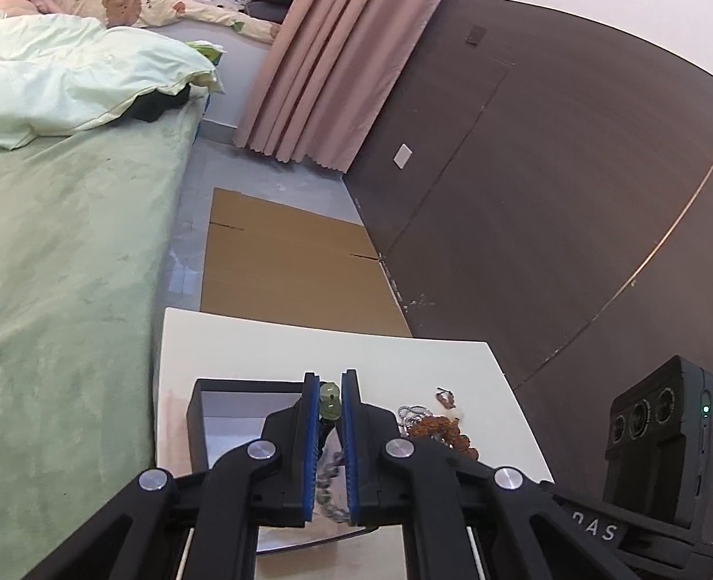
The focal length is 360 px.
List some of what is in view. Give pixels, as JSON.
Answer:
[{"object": "pale rumpled duvet", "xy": [13, 78]}, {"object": "bed", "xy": [13, 269]}]

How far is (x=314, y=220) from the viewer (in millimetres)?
1467

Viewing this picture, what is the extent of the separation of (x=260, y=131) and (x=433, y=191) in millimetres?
866

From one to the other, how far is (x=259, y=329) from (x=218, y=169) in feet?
4.31

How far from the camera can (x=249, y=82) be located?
1424mm

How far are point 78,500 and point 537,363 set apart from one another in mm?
909

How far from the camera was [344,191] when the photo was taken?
183.2 cm

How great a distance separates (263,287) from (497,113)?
37.73 inches

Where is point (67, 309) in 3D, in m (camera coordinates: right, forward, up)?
(-0.258, 0.240, -0.018)

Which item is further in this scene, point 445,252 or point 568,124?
point 445,252

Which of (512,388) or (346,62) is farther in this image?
(346,62)

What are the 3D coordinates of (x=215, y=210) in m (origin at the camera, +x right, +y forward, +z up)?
(-0.513, 1.207, 0.291)

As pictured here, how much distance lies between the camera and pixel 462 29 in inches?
46.19

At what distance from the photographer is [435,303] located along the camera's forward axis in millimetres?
1166

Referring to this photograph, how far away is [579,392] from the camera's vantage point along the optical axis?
676 mm

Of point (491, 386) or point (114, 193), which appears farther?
point (491, 386)

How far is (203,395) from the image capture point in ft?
0.73

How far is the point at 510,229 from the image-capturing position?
93.6 cm
